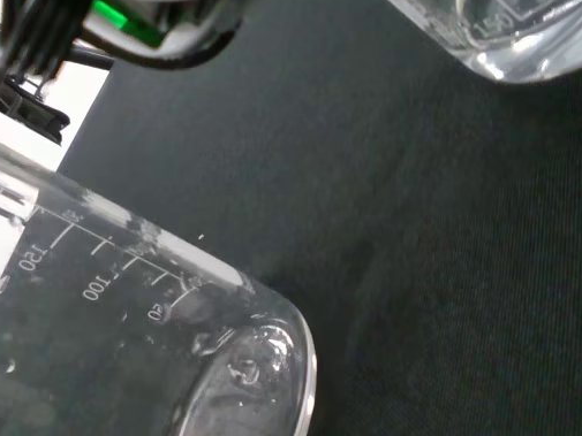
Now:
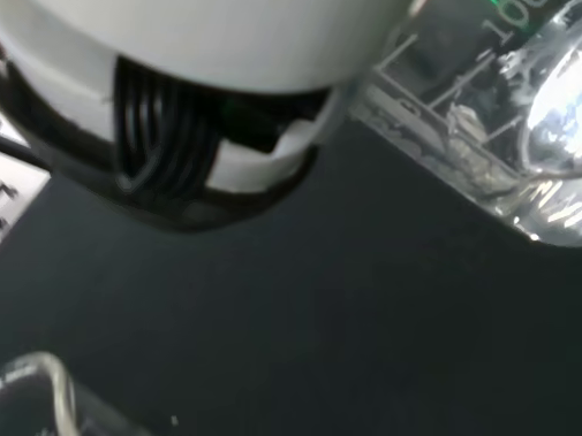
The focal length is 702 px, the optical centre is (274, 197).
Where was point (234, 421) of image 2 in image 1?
[251, 210]
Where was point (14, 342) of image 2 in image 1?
hidden
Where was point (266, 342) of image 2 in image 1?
[283, 123]
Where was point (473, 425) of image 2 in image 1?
[512, 106]
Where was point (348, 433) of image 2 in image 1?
[365, 175]
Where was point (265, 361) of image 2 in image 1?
[282, 142]
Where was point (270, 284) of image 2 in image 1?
[288, 68]
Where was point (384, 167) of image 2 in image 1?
out of view
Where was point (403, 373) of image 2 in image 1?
[427, 88]
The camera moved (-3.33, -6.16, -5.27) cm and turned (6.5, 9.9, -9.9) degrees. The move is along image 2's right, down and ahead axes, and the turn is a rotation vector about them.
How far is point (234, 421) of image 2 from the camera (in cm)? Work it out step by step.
Same point in image 1: (251, 210)
Lens distortion: small
Without the rotation = (251, 210) rotated by (-6.5, -9.9, 9.9) degrees = (118, 276)
Shift in y = 276 - 421 = -145 px
Pixels from centre = 276 - 197 = 79 px
Depth = (focal length * move down - pixels from centre * move ahead) / shift = (702 * (-6.16) - 79 * (-5.27)) / (-145) = (-4324.32 - (-416.33)) / (-145) = -3907.99 / (-145) = 27.0 cm
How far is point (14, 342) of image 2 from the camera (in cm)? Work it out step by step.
Same point in image 1: hidden, so can't triangulate
Estimated depth ~ 46.7 cm
